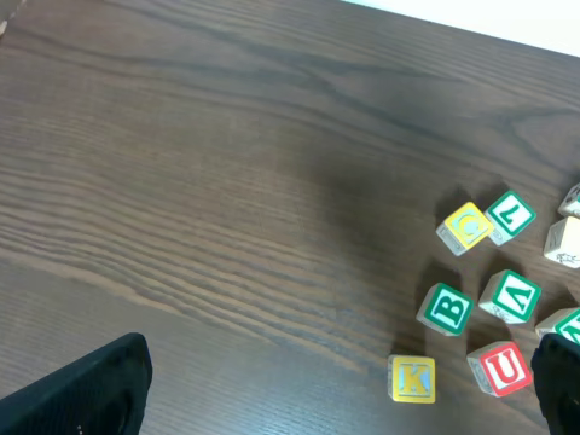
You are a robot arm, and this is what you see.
Q: I need the image direction: is the block at (575, 236) up or down from the cube at (496, 361) in this shot?
A: up
Q: If I jog the gripper right, will it be heading away from the block at (575, 236)?
A: no
Q: Does the cube at (496, 361) need to be pushed right or left to be horizontally centred in the photo?
A: left
